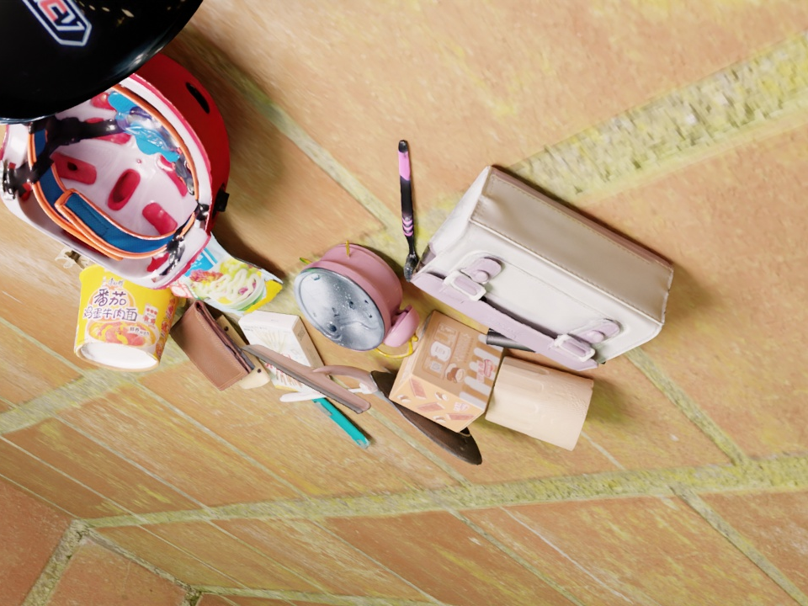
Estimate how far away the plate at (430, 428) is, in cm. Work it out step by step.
Opposite edges: (369, 373), (482, 459)
True size parallel to the image plane ≈ 17.8 cm
Size in pixels = √((482 - 369)² + (459 - 373)²) = 142 px
Focal length ≈ 770 px
Depth = focal length · true size / size in pixels = 770 · 17.8 / 142 = 96.5 cm
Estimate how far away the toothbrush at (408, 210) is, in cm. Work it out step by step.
Opposite edges: (405, 140), (411, 277)
True size parallel to the image plane ≈ 13.5 cm
Size in pixels = √((411 - 405)² + (277 - 140)²) = 137 px
Depth = focal length · true size / size in pixels = 770 · 13.5 / 137 = 75.9 cm
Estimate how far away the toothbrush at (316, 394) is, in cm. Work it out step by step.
Opposite edges: (279, 399), (366, 388)
True size parallel to the image plane ≈ 12.7 cm
Size in pixels = √((366 - 279)² + (399 - 388)²) = 88 px
Depth = focal length · true size / size in pixels = 770 · 12.7 / 88 = 111.1 cm
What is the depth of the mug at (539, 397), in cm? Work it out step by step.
Opposite edges: (492, 388), (586, 416)
True size parallel to the image plane ≈ 11.5 cm
Size in pixels = √((586 - 492)² + (416 - 388)²) = 98 px
Depth = focal length · true size / size in pixels = 770 · 11.5 / 98 = 90.4 cm
